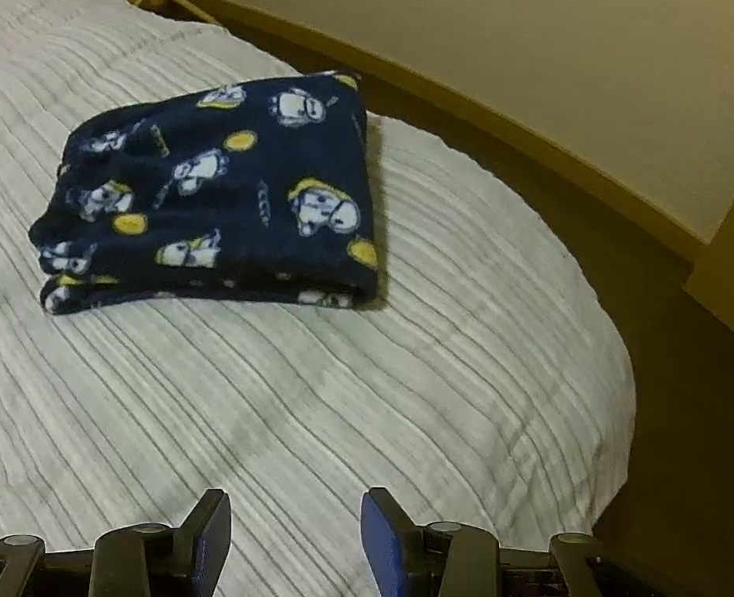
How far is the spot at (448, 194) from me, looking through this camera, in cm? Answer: Depth: 55.7 centimeters.
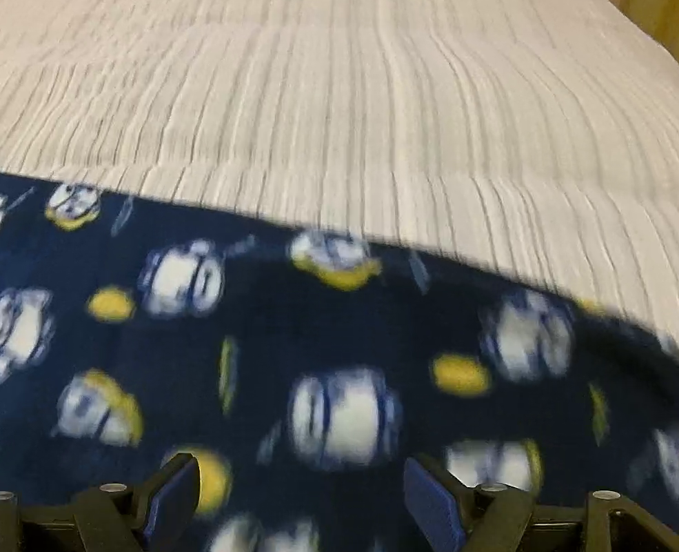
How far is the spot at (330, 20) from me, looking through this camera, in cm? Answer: Depth: 57.2 centimeters.
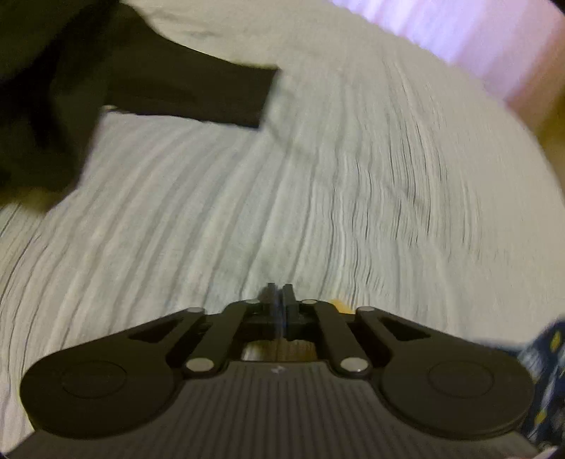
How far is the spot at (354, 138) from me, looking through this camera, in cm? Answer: Depth: 28.6 centimeters.
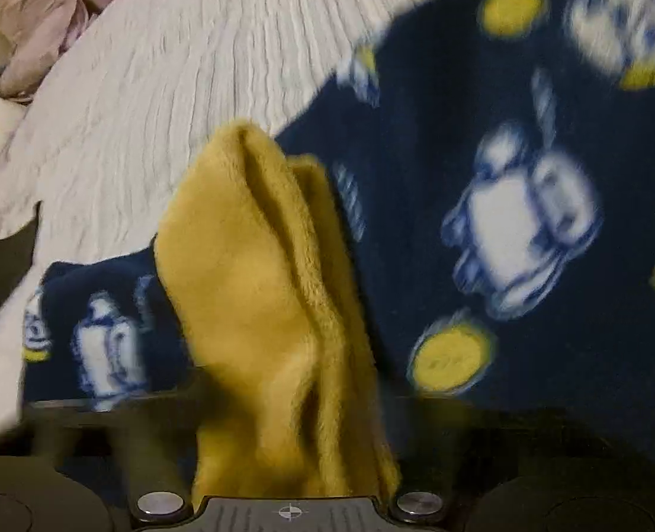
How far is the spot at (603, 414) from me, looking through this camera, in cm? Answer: Depth: 9.8 centimeters.
